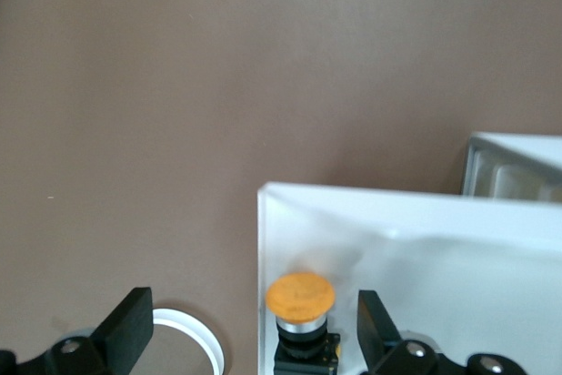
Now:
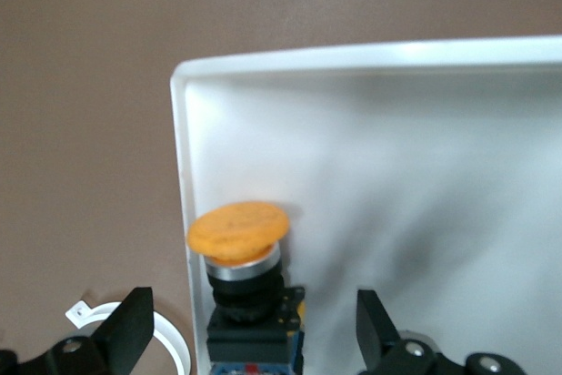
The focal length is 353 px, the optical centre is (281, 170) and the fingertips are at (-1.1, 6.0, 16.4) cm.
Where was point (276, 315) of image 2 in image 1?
[322, 355]
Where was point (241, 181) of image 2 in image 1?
[300, 254]
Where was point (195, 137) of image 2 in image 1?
[270, 227]
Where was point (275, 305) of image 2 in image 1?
[321, 349]
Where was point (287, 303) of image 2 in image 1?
[328, 346]
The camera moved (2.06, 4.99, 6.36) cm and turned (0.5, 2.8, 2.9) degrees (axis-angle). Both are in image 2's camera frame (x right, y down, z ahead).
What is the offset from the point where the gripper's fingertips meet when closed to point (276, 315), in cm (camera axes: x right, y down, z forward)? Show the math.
In image 1: (322, 355)
Lens distortion: small
Without the rotation = (322, 355) rotated by (-0.5, -2.8, -2.9) degrees = (314, 356)
Parallax in y = 356 - 315 = 41 px
Pixels from centre = 356 - 170 = 186 px
Depth = (focal length × move down - pixels from centre × move ahead) / parallax = (353 × 4.99 - 186 × 6.36) / 41 = (1761.47 - 1182.96) / 41 = 578.51 / 41 = 14.1 cm
Right of the camera = (x - centre x) × depth / focal length = (276 - 281) × 14.1 / 353 = -0.2 cm
Down from the camera = (y - centre y) × depth / focal length = (315 - 170) × 14.1 / 353 = 5.8 cm
Offset = (right, down, depth) - fingertips = (-0.2, 5.8, 14.1) - (-1.1, 6.0, 16.4) = (0.9, -0.2, -2.3) cm
Between the fingers? yes
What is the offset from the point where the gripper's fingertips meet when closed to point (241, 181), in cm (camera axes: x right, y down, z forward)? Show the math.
In image 1: (300, 254)
Lens distortion: small
Without the rotation = (300, 254) rotated by (-0.5, -2.8, -2.9) degrees = (287, 256)
Parallax in y = 256 - 181 = 75 px
Pixels from centre = 256 - 170 = 86 px
Depth = (focal length × move down - pixels from centre × move ahead) / parallax = (353 × 4.99 - 86 × 6.36) / 75 = (1761.47 - 546.96) / 75 = 1214.51 / 75 = 16.2 cm
Right of the camera = (x - centre x) × depth / focal length = (241 - 281) × 16.2 / 353 = -1.8 cm
Down from the camera = (y - centre y) × depth / focal length = (181 - 170) × 16.2 / 353 = 0.5 cm
Offset = (right, down, depth) - fingertips = (-1.8, 0.5, 16.2) - (-1.1, 6.0, 16.4) = (-0.7, -5.5, -0.2) cm
Between the fingers? no
